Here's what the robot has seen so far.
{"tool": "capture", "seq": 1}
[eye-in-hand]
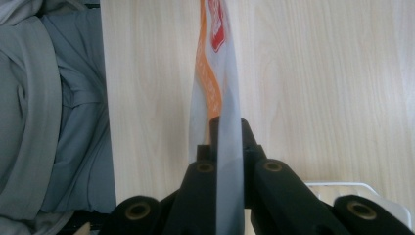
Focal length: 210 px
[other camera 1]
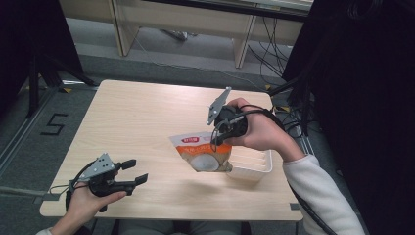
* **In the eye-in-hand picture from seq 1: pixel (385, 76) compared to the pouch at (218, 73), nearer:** The pouch at (218, 73).
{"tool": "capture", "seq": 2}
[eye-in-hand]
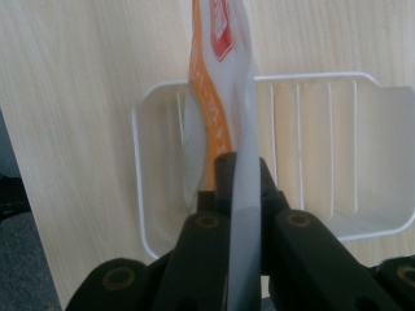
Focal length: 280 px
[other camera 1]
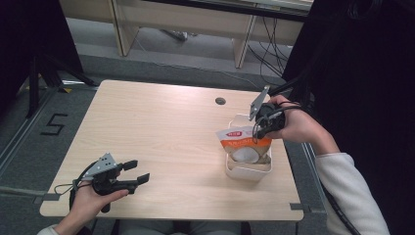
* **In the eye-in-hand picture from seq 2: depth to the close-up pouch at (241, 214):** 7.7 cm.
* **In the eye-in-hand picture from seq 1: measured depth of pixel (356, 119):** 34.7 cm.
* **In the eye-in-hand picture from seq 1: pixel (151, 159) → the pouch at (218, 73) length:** 23.0 cm.
